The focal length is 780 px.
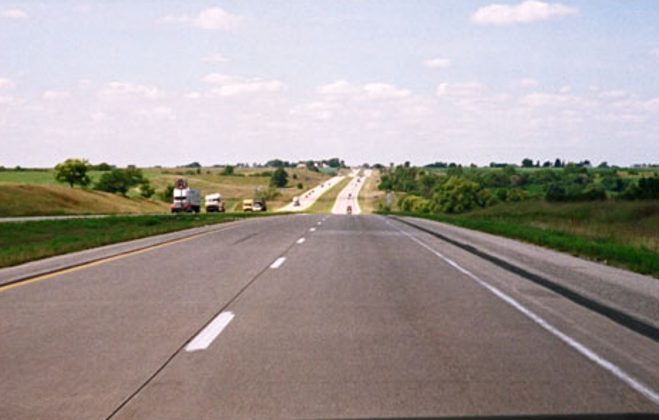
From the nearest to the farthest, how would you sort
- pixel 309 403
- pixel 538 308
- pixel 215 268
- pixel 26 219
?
pixel 309 403
pixel 538 308
pixel 215 268
pixel 26 219

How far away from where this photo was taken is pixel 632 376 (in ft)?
22.9

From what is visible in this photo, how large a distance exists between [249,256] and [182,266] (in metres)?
3.13

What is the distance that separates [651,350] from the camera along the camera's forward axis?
817 centimetres

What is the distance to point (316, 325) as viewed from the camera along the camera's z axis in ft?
32.1

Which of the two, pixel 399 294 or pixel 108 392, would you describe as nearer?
pixel 108 392

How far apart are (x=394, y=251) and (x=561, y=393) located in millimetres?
16679

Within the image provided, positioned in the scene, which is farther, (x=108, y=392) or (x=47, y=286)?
(x=47, y=286)

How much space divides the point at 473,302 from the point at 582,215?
40961 mm

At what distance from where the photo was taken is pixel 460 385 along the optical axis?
21.8 ft

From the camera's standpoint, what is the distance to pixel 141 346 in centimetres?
834

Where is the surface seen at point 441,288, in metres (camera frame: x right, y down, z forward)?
(2.00, 1.39, 13.80)

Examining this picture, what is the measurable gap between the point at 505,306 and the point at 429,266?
259 inches

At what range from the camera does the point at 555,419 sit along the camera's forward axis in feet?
18.4

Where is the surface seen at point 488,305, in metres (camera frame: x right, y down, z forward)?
(2.38, 1.42, 11.57)

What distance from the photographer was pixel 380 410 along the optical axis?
5.83 meters

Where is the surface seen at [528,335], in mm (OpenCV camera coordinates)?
(2324, 1457, 9066)

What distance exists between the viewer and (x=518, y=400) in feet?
20.1

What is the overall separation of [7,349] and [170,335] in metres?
1.71

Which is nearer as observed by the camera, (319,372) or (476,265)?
(319,372)

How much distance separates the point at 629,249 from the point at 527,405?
52.0ft

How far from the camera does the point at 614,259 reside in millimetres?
18952

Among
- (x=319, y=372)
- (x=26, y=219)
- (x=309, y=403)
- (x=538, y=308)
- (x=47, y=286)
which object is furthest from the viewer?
(x=26, y=219)
